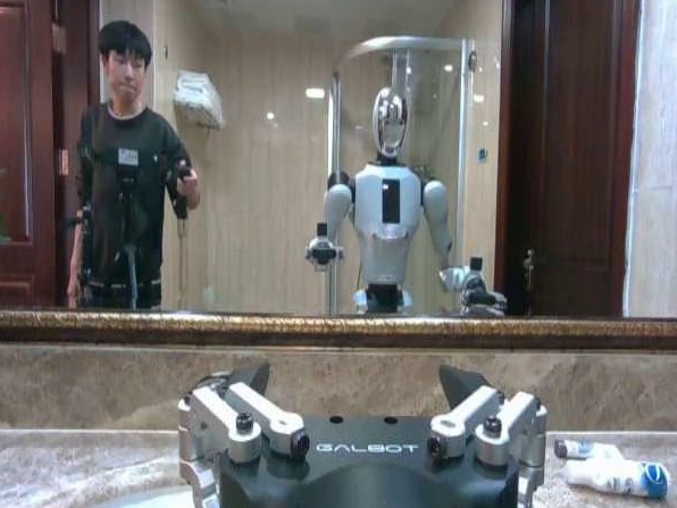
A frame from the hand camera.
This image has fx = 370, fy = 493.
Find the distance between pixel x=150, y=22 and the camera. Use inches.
81.5 in.

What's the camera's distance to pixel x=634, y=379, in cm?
75.9 cm.

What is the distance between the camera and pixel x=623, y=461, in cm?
59.7 cm.

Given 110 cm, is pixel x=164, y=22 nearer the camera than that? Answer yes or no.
No.

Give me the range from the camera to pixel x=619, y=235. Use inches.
48.1 in.

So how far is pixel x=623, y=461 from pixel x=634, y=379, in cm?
22.6 cm.

